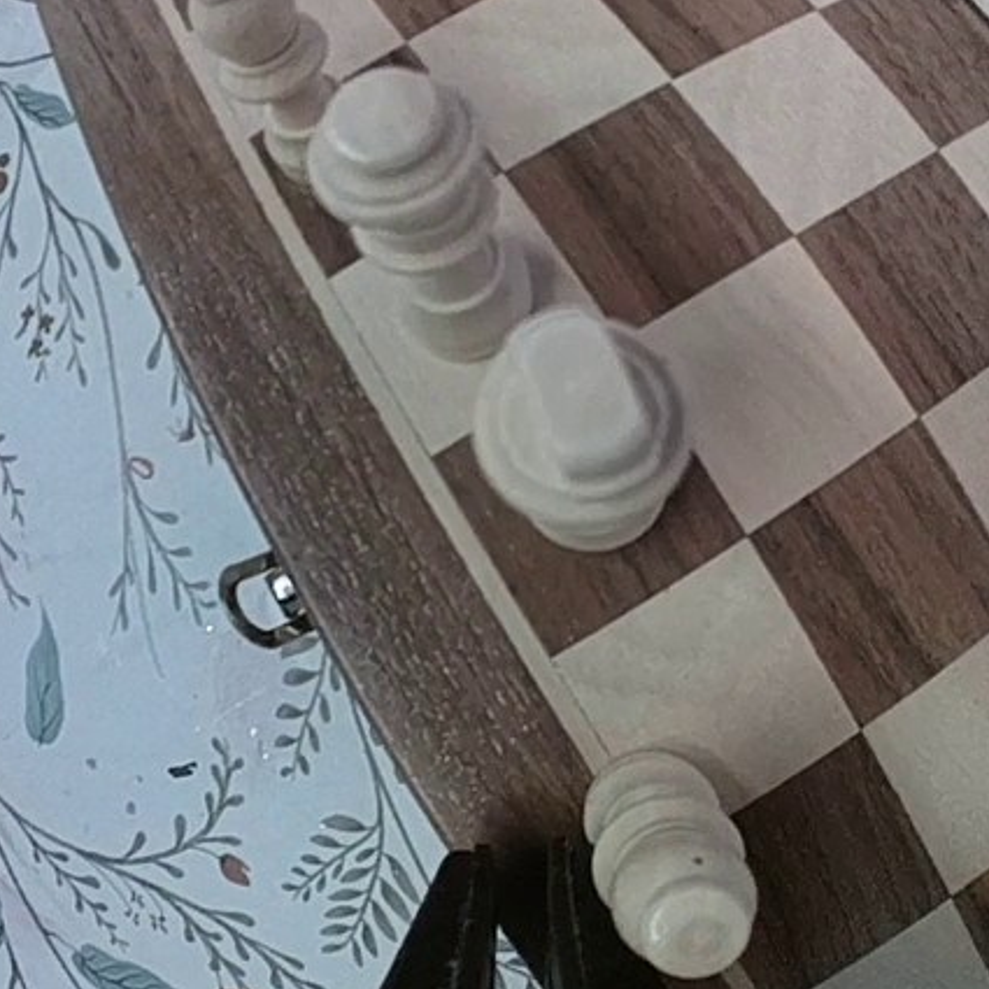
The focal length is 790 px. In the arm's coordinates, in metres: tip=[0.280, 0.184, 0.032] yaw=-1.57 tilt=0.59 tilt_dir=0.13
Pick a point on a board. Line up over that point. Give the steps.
Board: pixel (906, 180)
Going straight down, the gripper lands at: (520, 869)
Offset right in the picture ≈ 0.060 m
Offset up in the picture ≈ 0.095 m
Picture right, in the arm's axes = (cos(yaw), sin(yaw)) = (cos(-1.57), sin(-1.57)) = (0.001, -1.000)
Picture up, in the arm's axes = (-sin(yaw), cos(yaw)) = (1.000, 0.001)
Move = offset right × picture right + offset up × picture up = 0.060 × (0.001, -1.000) + 0.095 × (1.000, 0.001) = (0.095, -0.060) m
Target = tip + move = (0.280, 0.184) + (0.095, -0.060) = (0.375, 0.124) m
Distance to move = √(0.095² + (-0.060)²) = 0.112 m
Lined up to begin with (within 0.02 m)? 0.112 ≥ 0.02, so no
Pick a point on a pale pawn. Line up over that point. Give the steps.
Pale pawn: pixel (250, 22)
Going straight down, the gripper lands at: (520, 869)
Offset right in the picture ≈ -0.026 m
Offset up in the picture ≈ 0.101 m
Picture right, in the arm's axes = (cos(yaw), sin(yaw)) = (cos(-1.57), sin(-1.57)) = (0.001, -1.000)
Picture up, in the arm's axes = (-sin(yaw), cos(yaw)) = (1.000, 0.001)
Move = offset right × picture right + offset up × picture up = -0.026 × (0.001, -1.000) + 0.101 × (1.000, 0.001) = (0.101, 0.026) m
Target = tip + move = (0.280, 0.184) + (0.101, 0.026) = (0.381, 0.210) m
Distance to move = √(0.101² + 0.026²) = 0.104 m
Lined up to begin with (within 0.02 m)? 0.104 ≥ 0.02, so no
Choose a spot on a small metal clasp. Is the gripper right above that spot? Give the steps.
Small metal clasp: pixel (243, 571)
Going straight down, the gripper lands at: (520, 869)
Offset right in the picture ≈ -0.045 m
Offset up in the picture ≈ 0.041 m
Picture right, in the arm's axes = (cos(yaw), sin(yaw)) = (cos(-1.57), sin(-1.57)) = (0.001, -1.000)
Picture up, in the arm's axes = (-sin(yaw), cos(yaw)) = (1.000, 0.001)
Move = offset right × picture right + offset up × picture up = -0.045 × (0.001, -1.000) + 0.041 × (1.000, 0.001) = (0.041, 0.045) m
Target = tip + move = (0.280, 0.184) + (0.041, 0.045) = (0.321, 0.229) m
Distance to move = √(0.041² + 0.045²) = 0.061 m
Lined up (within 0.02 m)? 0.061 ≥ 0.02, so no
